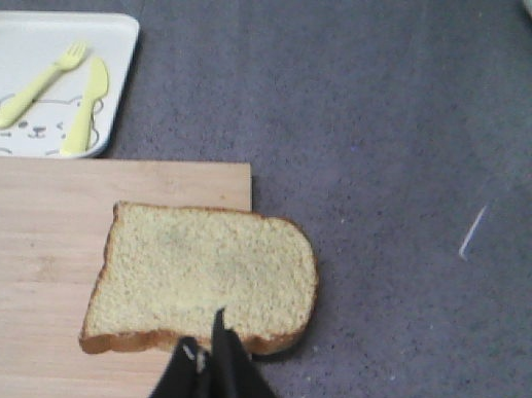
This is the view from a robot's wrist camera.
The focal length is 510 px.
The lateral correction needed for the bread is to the left.
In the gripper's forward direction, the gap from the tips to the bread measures 8.3 inches.
